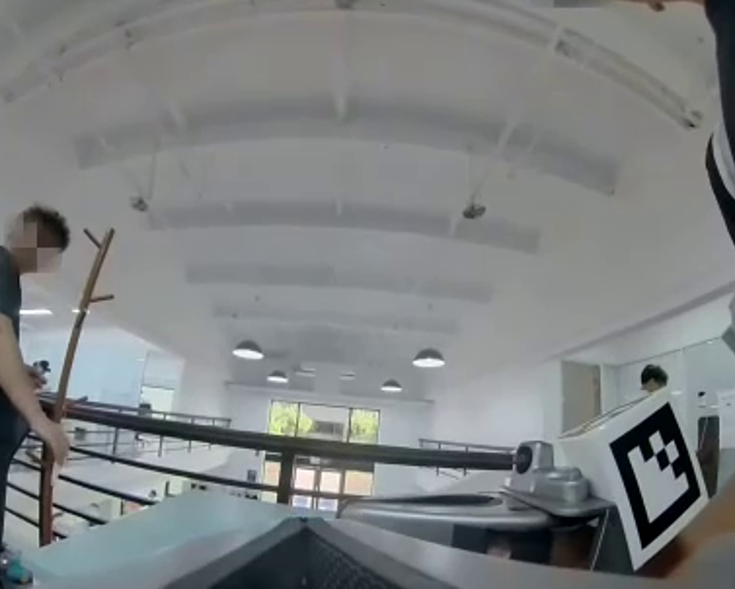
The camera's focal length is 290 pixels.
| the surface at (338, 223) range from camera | 4.05 meters. |
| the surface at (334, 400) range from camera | 6.59 meters. |
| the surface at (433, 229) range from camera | 4.09 meters. |
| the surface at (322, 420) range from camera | 6.36 meters. |
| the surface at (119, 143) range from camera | 2.40 meters. |
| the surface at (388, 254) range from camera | 4.63 meters. |
